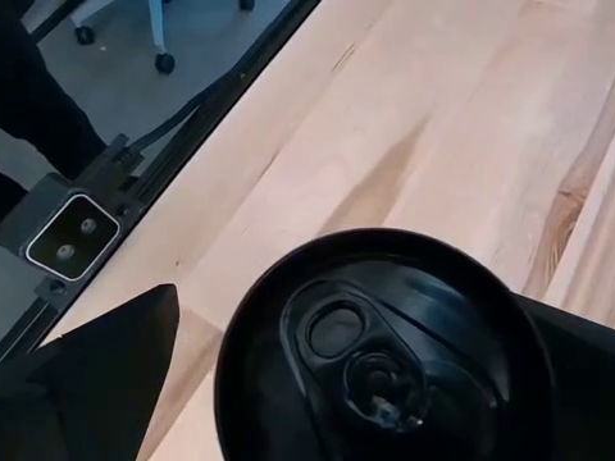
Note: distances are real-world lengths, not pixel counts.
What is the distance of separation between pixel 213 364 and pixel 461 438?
0.170 meters

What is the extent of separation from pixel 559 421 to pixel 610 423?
1.1 cm

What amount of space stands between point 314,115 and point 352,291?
0.218m

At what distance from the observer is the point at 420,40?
30.5cm

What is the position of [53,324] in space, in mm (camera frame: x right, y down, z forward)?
(-152, 56, 242)

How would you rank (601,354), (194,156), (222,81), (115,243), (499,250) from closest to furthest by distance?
(601,354) < (499,250) < (115,243) < (194,156) < (222,81)

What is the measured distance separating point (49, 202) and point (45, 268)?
0.036 m

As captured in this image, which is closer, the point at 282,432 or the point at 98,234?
the point at 282,432

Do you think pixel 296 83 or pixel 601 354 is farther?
pixel 296 83

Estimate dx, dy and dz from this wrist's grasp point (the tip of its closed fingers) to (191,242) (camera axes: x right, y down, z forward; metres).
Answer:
(-0.081, -0.011, 0.147)

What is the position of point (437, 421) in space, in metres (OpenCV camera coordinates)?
(0.025, 0.037, 0.079)

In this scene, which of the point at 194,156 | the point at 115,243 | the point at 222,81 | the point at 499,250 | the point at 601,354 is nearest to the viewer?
the point at 601,354

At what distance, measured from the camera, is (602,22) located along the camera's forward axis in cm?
29.4

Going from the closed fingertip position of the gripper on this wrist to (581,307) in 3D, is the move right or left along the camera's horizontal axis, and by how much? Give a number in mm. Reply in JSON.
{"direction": "right", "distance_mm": 135}

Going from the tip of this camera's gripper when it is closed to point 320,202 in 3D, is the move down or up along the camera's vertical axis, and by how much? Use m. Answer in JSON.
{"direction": "up", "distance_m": 0.036}

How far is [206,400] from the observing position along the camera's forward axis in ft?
0.715

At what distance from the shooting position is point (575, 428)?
3.01 inches

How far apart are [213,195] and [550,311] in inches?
8.51

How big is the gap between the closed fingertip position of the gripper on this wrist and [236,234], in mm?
156

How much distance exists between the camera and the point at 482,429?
8.0 centimetres

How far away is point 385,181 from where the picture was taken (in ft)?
0.854

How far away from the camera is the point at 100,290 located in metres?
0.249

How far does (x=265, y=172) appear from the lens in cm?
27.2

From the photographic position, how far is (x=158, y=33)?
138.2cm

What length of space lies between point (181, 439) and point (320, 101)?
0.744 feet

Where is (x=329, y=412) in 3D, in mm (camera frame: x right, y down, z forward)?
(4, 36, 81)
